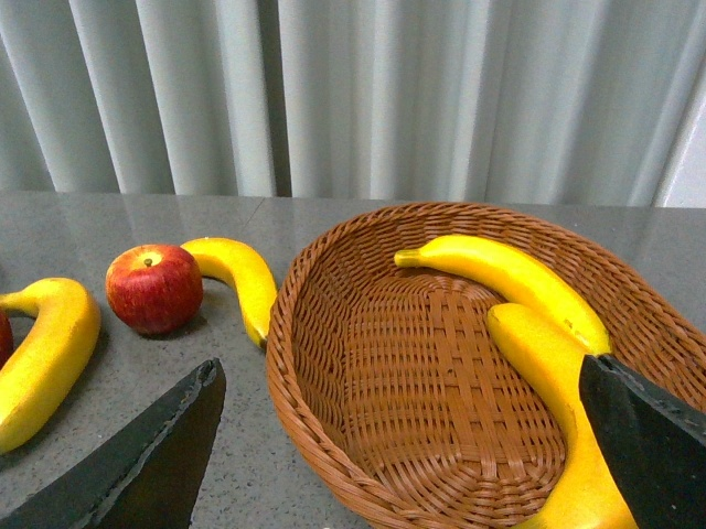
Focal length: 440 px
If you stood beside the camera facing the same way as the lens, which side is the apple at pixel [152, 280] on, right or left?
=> left
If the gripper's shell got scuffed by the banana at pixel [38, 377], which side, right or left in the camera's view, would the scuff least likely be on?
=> right
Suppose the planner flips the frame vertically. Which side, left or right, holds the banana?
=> left
